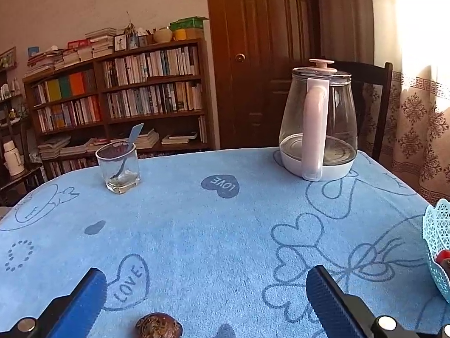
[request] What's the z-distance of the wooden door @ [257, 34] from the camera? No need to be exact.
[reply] 166 cm
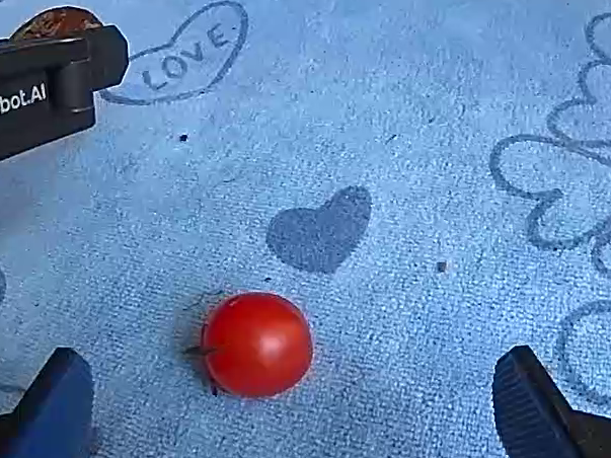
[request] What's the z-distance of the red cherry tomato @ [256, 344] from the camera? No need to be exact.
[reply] 15 cm
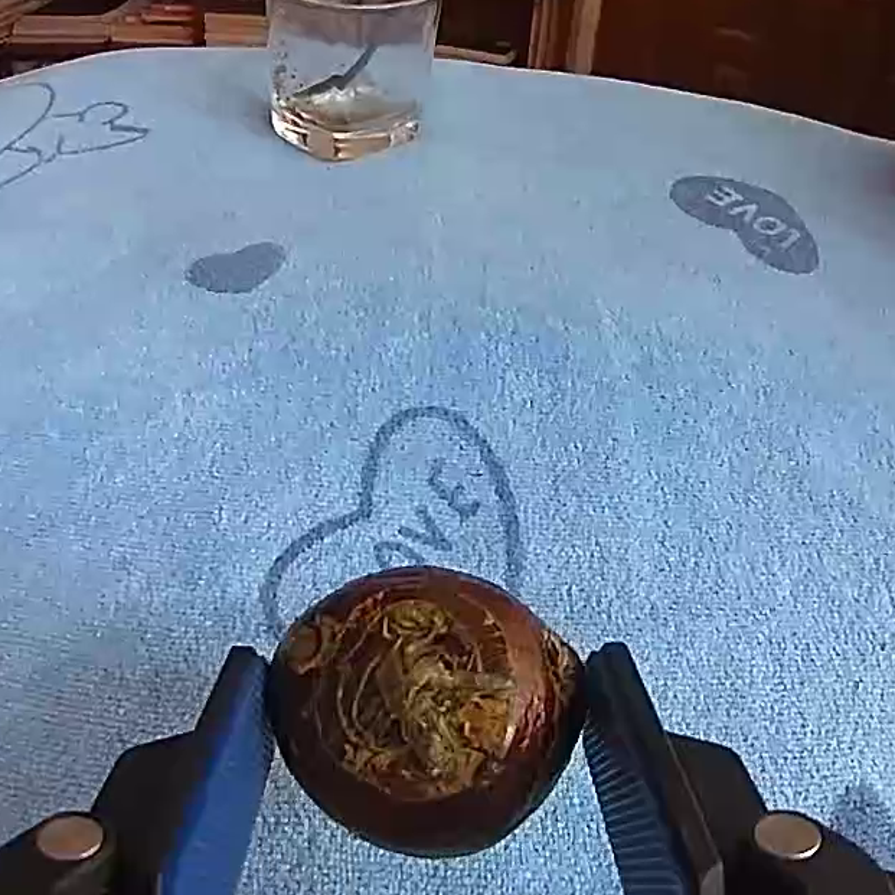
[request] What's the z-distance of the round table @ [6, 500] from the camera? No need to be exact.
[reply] 20 cm
